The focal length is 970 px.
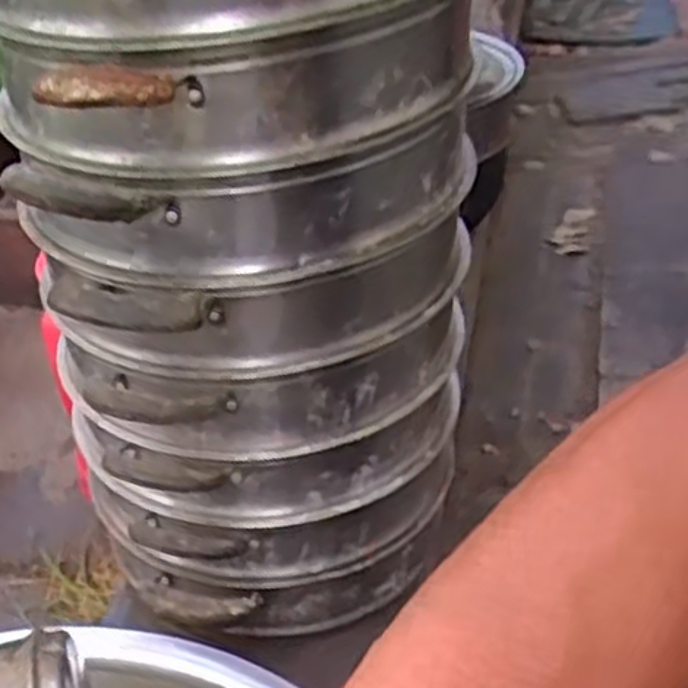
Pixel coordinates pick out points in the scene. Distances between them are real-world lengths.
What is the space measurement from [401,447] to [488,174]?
21.98 inches

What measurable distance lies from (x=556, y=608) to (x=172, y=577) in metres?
0.511

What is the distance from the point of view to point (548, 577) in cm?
27.7

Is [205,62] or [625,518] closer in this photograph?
[625,518]

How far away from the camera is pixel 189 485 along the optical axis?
2.012 ft

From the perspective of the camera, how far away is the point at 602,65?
2640 mm

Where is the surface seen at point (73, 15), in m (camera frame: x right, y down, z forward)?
(-0.141, -0.170, 0.500)

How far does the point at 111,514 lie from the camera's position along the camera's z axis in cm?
75.4

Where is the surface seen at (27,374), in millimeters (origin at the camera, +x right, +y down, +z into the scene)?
(-421, 40, 1238)

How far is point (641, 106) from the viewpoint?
2.337 m

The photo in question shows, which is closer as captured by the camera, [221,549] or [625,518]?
[625,518]

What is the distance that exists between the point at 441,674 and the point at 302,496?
1.368 ft

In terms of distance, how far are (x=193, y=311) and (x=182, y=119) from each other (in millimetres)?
101

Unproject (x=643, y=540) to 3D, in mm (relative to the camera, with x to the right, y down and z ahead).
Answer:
(80, 54, 276)

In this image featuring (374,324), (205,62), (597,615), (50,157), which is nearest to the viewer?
(597,615)

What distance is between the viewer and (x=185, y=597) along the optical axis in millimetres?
685

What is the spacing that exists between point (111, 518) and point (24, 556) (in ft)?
1.158

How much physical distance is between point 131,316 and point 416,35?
21.2 centimetres

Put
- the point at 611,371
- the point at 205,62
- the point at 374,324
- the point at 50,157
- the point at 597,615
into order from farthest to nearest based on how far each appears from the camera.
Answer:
the point at 611,371 → the point at 374,324 → the point at 50,157 → the point at 205,62 → the point at 597,615

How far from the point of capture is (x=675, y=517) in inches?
10.88

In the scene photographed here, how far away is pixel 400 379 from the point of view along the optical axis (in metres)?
0.667

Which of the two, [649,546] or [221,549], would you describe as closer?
[649,546]

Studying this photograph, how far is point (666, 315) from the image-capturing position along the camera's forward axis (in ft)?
5.292
